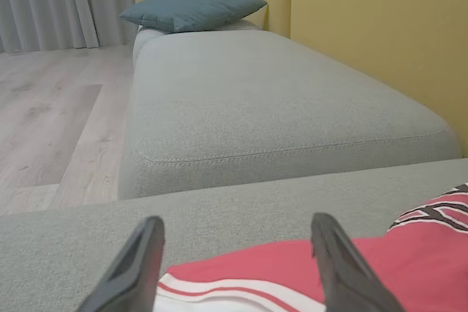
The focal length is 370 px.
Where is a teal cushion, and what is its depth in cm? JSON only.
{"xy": [192, 8], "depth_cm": 150.6}
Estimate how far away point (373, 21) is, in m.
0.902
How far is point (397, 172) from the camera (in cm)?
40.5
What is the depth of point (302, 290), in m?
0.201
